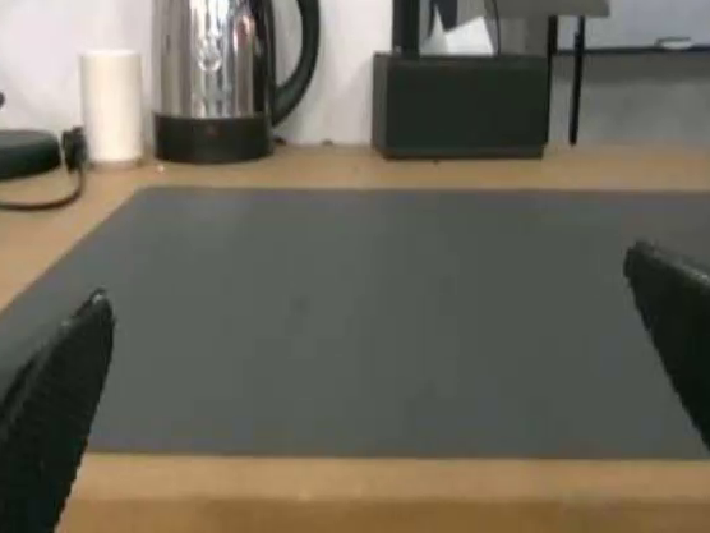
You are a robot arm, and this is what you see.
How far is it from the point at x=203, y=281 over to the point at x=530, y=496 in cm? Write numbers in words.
Twenty-two centimetres

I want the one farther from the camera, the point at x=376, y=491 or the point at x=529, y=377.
The point at x=529, y=377

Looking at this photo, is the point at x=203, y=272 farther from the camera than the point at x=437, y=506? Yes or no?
Yes

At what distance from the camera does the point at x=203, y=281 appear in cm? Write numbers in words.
Thirty-six centimetres

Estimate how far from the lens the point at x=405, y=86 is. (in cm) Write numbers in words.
Seventy-three centimetres

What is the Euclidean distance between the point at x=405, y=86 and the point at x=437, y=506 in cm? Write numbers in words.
Fifty-eight centimetres

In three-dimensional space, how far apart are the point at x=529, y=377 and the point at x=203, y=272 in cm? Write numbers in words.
Twenty centimetres

